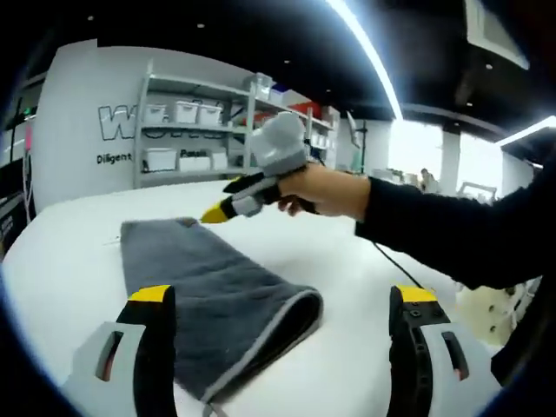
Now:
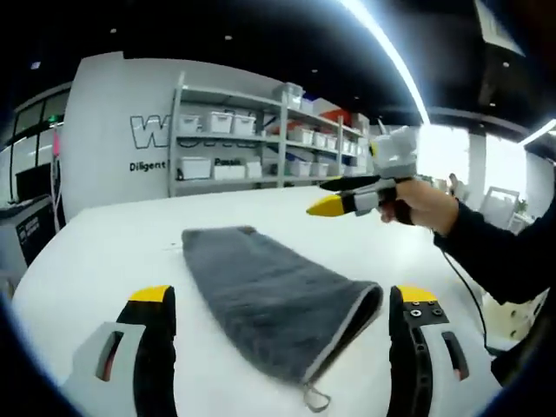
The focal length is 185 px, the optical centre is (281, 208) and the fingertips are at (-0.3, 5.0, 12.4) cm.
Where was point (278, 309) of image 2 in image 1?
[192, 311]
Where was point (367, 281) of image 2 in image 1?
[302, 286]
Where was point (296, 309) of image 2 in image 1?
[211, 313]
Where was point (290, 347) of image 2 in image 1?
[192, 359]
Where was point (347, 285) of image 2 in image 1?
[276, 289]
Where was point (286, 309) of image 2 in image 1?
[199, 312]
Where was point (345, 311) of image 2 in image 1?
[264, 321]
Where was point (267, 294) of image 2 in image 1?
[185, 294]
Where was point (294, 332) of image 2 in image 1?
[202, 340]
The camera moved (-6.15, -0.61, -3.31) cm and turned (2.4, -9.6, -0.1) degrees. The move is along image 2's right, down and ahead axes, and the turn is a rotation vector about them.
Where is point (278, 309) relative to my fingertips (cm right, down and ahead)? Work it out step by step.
Match in image 1: (192, 311)
Lens distortion: too large to triangulate
Depth ~ 19.0 cm
Right of the camera ~ -0.3 cm
Down from the camera ~ 11.6 cm
From the fingertips = (right, down, depth) - fingertips = (-0.3, 11.6, 19.0) - (-0.3, 5.0, 12.4) = (0.0, 6.6, 6.6) cm
If I closed now, would that point be between the fingertips? no
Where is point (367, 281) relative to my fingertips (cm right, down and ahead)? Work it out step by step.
Match in image 1: (302, 286)
Lens distortion: too large to triangulate
Depth ~ 20.4 cm
Right of the camera ~ 11.0 cm
Down from the camera ~ 9.3 cm
From the fingertips = (right, down, depth) - fingertips = (11.0, 9.3, 20.4) - (-0.3, 5.0, 12.4) = (11.3, 4.3, 8.0) cm
If I closed now, would that point be between the fingertips? no
